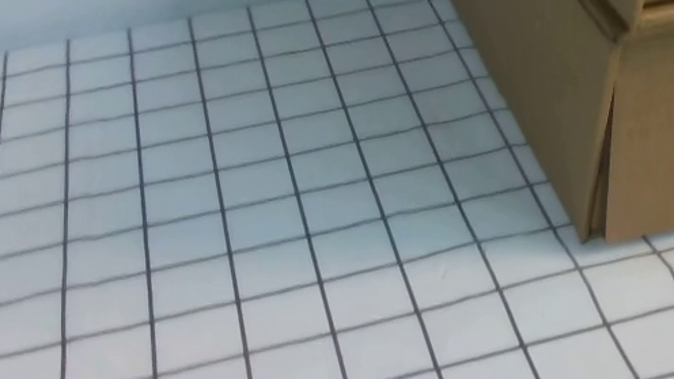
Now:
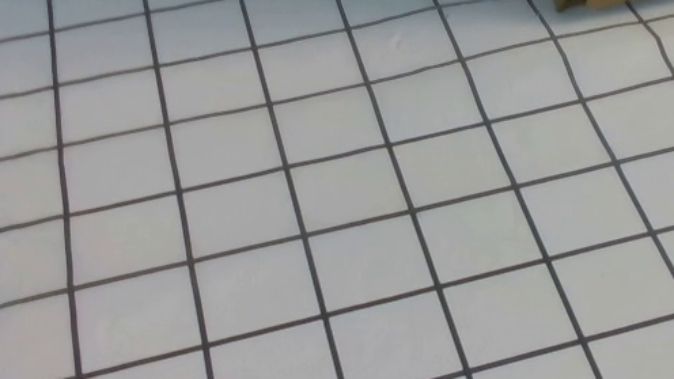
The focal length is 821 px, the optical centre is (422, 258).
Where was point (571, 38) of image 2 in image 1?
[594, 269]
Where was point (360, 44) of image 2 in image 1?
[411, 276]
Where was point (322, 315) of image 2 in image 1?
out of view
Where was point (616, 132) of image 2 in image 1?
[638, 354]
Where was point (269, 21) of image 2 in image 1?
[333, 256]
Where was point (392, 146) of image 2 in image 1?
[440, 369]
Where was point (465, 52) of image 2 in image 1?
[501, 282]
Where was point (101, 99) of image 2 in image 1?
[190, 332]
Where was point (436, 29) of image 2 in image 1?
[476, 261]
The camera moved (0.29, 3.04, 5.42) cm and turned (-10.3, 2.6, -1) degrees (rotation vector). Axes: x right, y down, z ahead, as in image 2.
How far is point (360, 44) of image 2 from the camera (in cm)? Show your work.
Match in image 1: (411, 276)
Lens distortion: small
Corrected for the turn = (411, 276) rotated by (10.3, -2.6, 1) degrees = (374, 127)
Parallax in y = 127 − 44 = 83 px
Pixels from centre = 127 − 258 = -131 px
Depth = (focal length × move down − pixels from centre × move ahead) / parallax = (821 × 3.04 − (-131) × 5.42) / 83 = (2495.84 − (-710.02)) / 83 = 3205.86 / 83 = 38.6 cm
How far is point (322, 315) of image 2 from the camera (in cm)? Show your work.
Match in image 1: out of view, so can't triangulate
Estimated depth ≈ 32.0 cm
